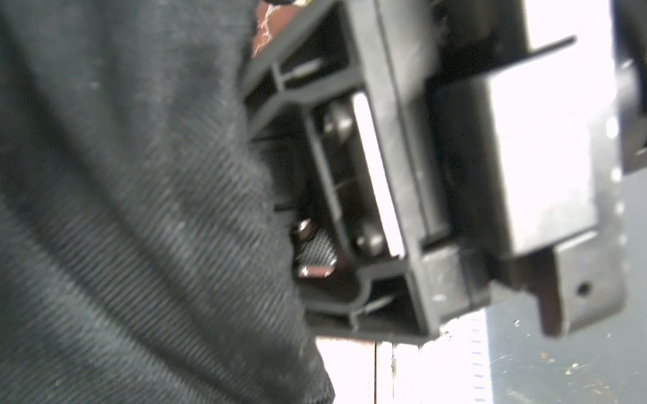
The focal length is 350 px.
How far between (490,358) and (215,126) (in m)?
0.415

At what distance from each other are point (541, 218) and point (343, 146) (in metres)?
0.034

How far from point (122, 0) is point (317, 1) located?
31mm

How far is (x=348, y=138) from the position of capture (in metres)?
0.062

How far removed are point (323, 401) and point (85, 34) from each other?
91mm

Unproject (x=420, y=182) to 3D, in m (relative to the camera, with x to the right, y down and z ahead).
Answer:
(0.017, -0.003, 0.062)

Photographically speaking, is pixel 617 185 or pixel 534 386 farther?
pixel 534 386

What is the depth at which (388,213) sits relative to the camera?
0.063 metres

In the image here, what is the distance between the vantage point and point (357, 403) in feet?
1.051

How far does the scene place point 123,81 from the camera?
0.055m

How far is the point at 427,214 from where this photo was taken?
63 mm

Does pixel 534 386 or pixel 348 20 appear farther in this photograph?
pixel 534 386

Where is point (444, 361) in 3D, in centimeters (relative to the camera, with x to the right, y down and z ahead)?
(12.7, 15.9, 35.9)

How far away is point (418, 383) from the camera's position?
344 mm

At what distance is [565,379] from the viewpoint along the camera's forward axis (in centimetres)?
39.1

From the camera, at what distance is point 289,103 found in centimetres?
5.7

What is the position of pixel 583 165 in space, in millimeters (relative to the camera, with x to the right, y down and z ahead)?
(40, -5, 56)

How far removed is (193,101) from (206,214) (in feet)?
0.055

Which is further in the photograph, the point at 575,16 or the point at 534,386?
the point at 534,386

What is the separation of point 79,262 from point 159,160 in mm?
22

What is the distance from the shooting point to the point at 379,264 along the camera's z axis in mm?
66
